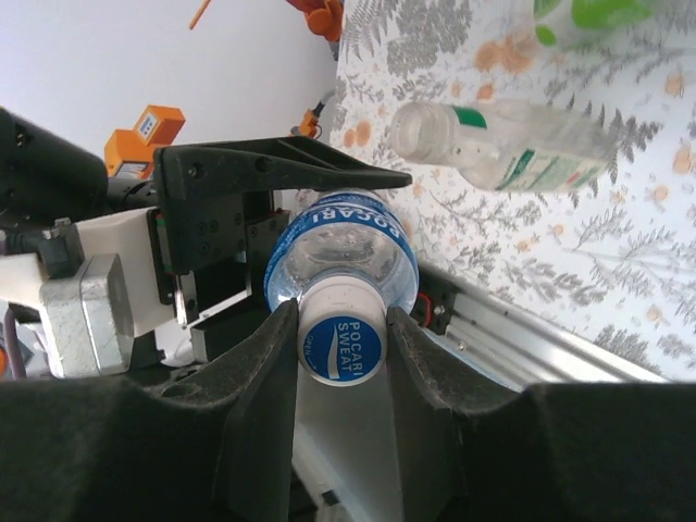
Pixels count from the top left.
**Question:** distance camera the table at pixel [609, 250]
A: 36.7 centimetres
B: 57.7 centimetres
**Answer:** A

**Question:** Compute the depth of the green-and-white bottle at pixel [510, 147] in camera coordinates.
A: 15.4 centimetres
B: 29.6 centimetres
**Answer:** B

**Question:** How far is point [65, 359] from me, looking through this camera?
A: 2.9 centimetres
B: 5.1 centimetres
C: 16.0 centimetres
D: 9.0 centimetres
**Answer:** C

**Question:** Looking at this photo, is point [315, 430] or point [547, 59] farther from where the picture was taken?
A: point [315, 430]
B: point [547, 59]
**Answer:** A

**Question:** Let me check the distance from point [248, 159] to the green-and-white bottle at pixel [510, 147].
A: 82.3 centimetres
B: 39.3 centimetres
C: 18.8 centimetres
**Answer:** C

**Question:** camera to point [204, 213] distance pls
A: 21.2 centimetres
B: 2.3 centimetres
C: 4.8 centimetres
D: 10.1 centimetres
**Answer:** A

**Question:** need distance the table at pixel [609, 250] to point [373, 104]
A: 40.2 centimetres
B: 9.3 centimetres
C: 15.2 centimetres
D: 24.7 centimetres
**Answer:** A

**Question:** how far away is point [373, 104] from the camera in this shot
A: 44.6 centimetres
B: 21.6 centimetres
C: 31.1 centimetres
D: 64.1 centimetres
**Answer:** D

